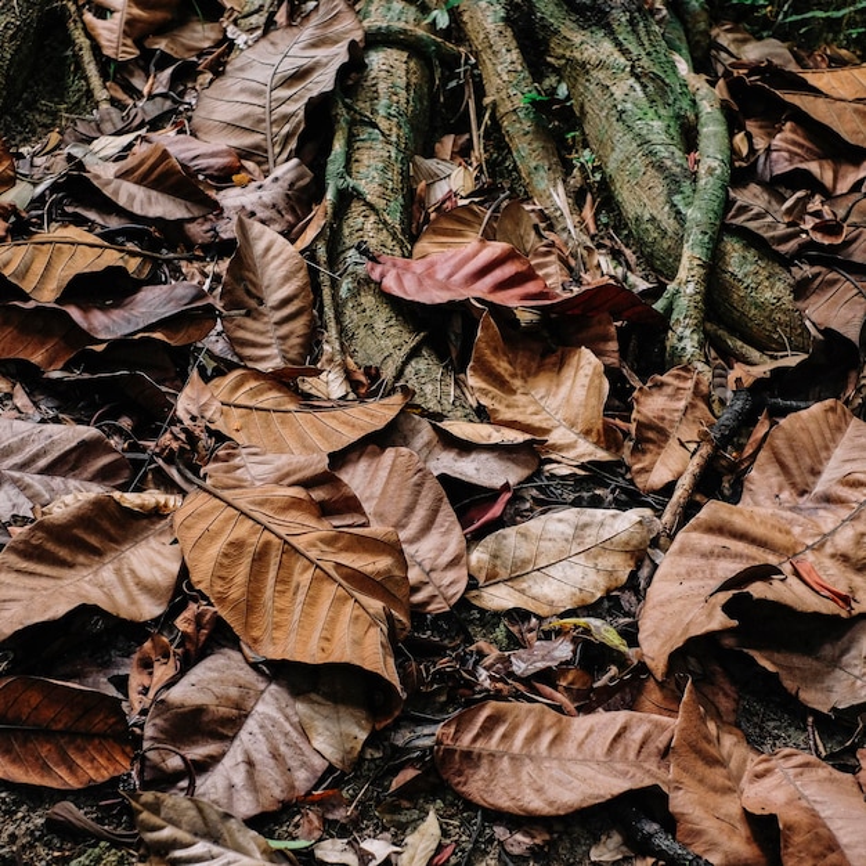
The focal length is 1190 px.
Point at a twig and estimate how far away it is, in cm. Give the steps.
Location: (704, 455)
Endpoints: (661, 536), (747, 390)
Span in pixels = √((747 - 661)² + (536 - 390)²) = 169 px
True span ≈ 16.7 cm
Depth = focal length × true span / span in pixels = 1190 × 16.7 / 169 = 117.6 cm
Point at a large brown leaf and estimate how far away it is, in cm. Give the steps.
Location: (551, 757)
Endpoints: (437, 757), (667, 751)
Span in pixels = √((667 - 437)² + (757 - 751)²) = 230 px
True span ≈ 18.9 cm
Depth = focal length × true span / span in pixels = 1190 × 18.9 / 230 = 97.8 cm
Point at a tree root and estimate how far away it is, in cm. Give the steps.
Location: (697, 231)
Endpoints: (684, 361), (708, 85)
Span in pixels = √((708 - 684)² + (361 - 85)²) = 277 px
True span ≈ 31.1 cm
Depth = focal length × true span / span in pixels = 1190 × 31.1 / 277 = 133.6 cm
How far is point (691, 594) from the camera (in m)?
1.040
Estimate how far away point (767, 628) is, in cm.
104.7
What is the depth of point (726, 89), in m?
1.491
